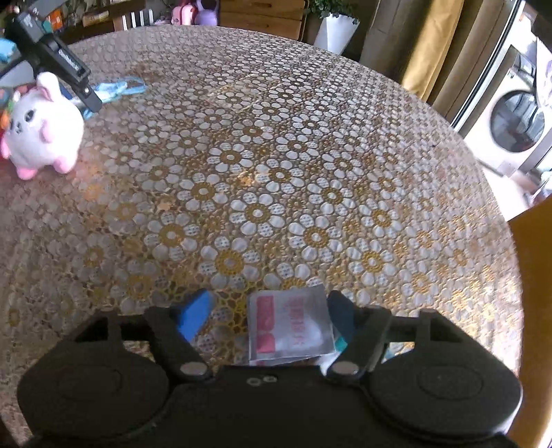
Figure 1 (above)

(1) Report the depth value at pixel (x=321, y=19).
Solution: 105.7 centimeters.
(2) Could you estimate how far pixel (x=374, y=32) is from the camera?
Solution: 107.1 centimeters.
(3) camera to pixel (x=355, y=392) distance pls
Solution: 4.9 centimeters.
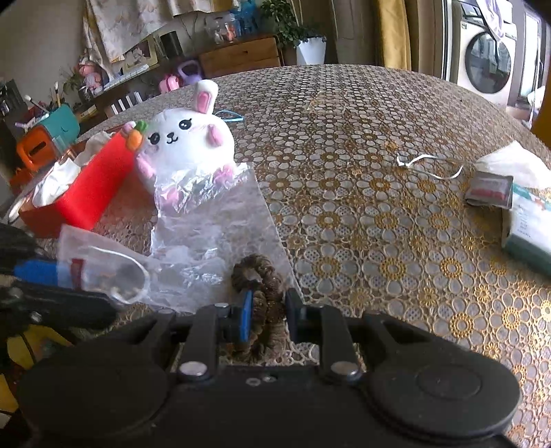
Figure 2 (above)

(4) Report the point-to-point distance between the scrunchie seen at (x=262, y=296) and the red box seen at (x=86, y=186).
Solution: 27.9 centimeters.
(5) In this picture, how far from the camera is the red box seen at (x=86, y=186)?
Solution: 26.2 centimeters.
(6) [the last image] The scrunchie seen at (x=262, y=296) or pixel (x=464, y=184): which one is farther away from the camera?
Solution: Pixel (x=464, y=184).
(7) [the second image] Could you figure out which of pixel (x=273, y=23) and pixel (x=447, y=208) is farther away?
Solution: Pixel (x=273, y=23).
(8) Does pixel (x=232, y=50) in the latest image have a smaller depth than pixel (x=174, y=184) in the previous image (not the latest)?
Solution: No.
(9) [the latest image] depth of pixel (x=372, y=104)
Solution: 34.1 centimeters.
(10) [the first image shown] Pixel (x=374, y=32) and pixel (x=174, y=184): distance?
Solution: 161.1 centimeters.
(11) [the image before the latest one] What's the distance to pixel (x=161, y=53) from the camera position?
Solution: 33.4 centimeters.
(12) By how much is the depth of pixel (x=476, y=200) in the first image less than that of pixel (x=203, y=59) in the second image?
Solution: 107.8 centimeters.
